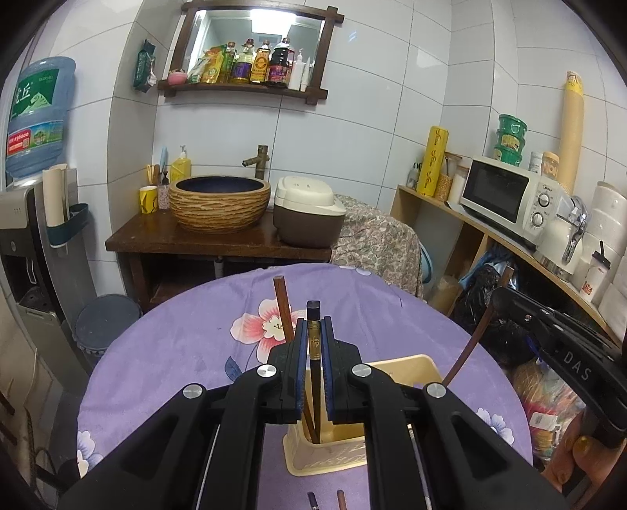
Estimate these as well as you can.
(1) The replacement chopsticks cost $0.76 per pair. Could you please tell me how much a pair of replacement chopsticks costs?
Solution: A pair of replacement chopsticks costs $0.76.
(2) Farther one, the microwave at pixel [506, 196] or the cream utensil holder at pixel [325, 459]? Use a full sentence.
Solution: Comparing the microwave at pixel [506, 196] with the cream utensil holder at pixel [325, 459], the object at greater depth is the microwave.
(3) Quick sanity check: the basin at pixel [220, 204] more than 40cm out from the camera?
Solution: yes
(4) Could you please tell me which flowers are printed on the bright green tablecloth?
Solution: The tablecloth is actually purple, and it has a large pink and white flower along with smaller pale ones.
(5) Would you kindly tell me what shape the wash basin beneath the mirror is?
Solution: The wash basin is round, like a bowl.
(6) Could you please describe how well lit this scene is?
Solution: Bright and evenly lit.
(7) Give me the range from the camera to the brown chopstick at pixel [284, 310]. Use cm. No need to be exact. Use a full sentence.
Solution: From the lens, the brown chopstick at pixel [284, 310] is about 16cm away.
